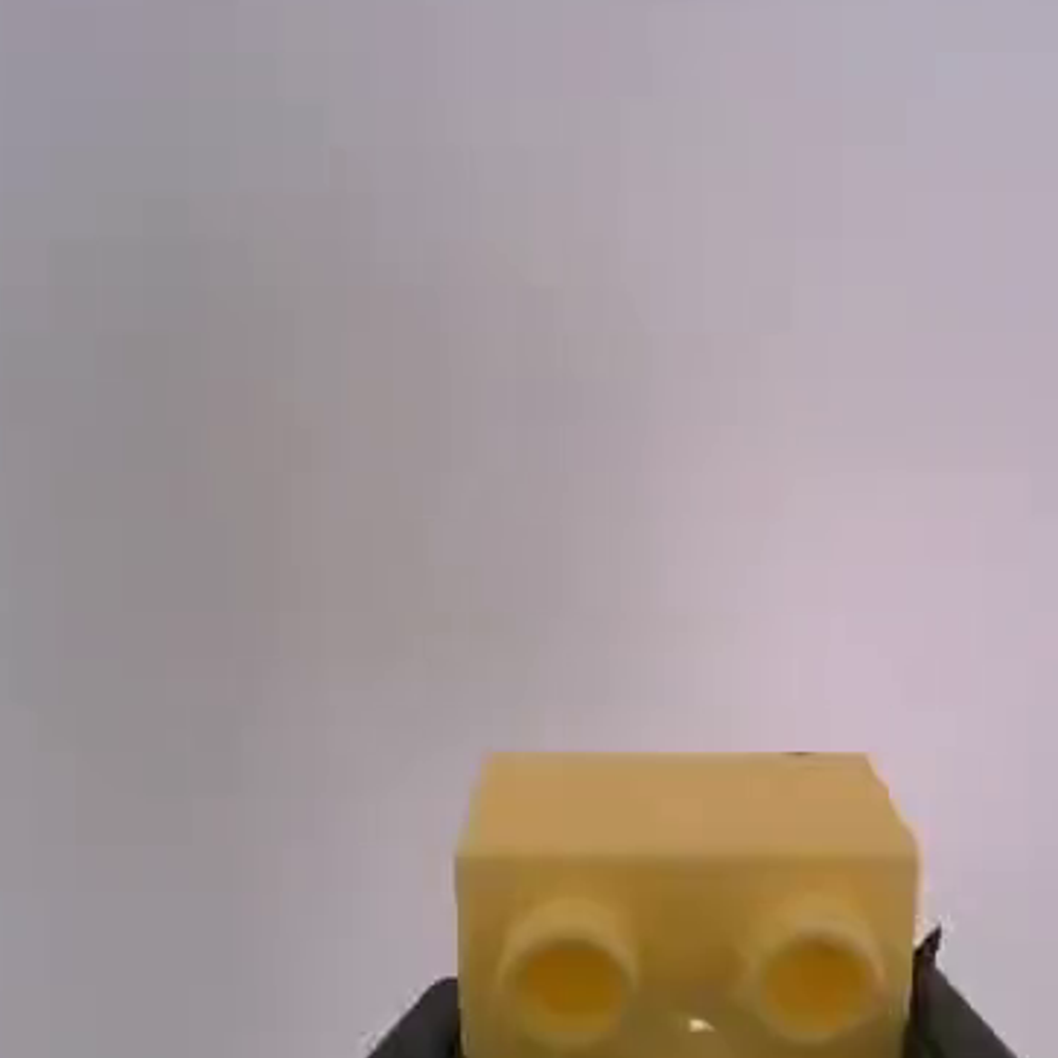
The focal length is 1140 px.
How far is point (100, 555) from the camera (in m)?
0.213
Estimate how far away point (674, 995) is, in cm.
8.2
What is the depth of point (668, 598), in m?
0.225
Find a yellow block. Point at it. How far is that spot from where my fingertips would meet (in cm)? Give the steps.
Where the fingertips would meet: at (686, 1036), depth ≈ 9.5 cm
Yellow block: at (689, 1036), depth ≈ 8.2 cm
Ahead = object depth - fingertip depth = 8.2 - 9.5 = -1.3 cm
Right of the fingertips ≈ 0.0 cm
Down from the fingertips ≈ -0.5 cm
Total distance = sqrt(ahead^2 + right^2 + down^2) = sqrt((-1.3)^2 + 0.0^2 + (-0.5)^2) = 1.4 cm
